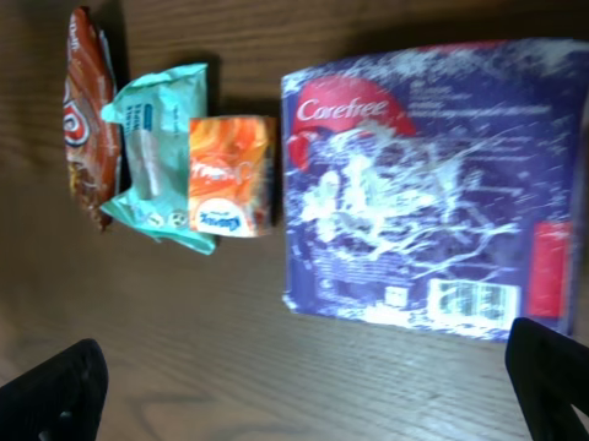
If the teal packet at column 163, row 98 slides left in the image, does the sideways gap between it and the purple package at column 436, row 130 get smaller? No.
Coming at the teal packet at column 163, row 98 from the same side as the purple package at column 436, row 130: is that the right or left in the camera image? Right.
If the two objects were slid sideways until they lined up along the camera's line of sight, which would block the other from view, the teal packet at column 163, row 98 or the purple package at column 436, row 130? The purple package.
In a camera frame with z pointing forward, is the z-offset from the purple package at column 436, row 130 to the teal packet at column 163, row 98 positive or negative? Positive.
